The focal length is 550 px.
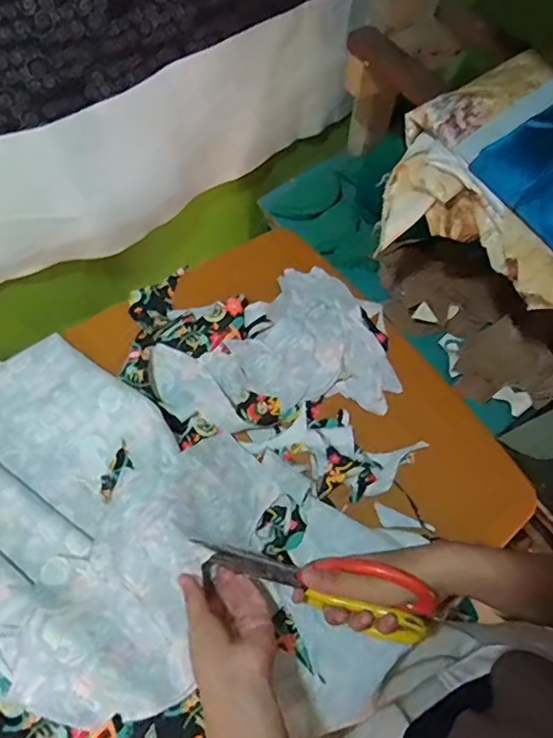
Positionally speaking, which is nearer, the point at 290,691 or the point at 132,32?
the point at 290,691

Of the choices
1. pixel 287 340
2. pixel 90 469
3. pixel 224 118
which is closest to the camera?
pixel 90 469

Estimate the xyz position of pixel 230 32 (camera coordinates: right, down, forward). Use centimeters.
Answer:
(-5.8, -41.9, 67.7)

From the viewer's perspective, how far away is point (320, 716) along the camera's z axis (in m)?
0.489

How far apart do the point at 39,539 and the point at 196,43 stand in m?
0.587

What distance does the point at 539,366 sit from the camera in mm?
734

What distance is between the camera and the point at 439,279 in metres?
0.784

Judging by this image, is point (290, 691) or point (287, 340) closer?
point (290, 691)

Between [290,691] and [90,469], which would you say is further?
[90,469]

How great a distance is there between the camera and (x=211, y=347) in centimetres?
63.1

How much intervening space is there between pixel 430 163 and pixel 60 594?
559 mm

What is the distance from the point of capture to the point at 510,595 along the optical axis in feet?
1.334

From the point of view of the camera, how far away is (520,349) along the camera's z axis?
29.58 inches

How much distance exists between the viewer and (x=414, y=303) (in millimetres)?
784

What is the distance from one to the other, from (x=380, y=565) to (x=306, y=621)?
0.139 meters

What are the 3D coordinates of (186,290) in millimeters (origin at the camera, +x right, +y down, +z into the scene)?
(-121, -106, 745)

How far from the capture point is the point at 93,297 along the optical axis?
3.139ft

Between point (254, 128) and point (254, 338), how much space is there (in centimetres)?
39.3

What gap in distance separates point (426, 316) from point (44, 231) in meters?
0.531

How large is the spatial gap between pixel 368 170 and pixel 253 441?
0.504 meters

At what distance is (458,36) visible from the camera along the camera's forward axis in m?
0.751

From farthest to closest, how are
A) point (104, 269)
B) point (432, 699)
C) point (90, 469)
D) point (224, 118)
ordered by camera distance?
1. point (104, 269)
2. point (224, 118)
3. point (90, 469)
4. point (432, 699)

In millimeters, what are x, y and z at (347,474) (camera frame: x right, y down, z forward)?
(75, 111, 589)
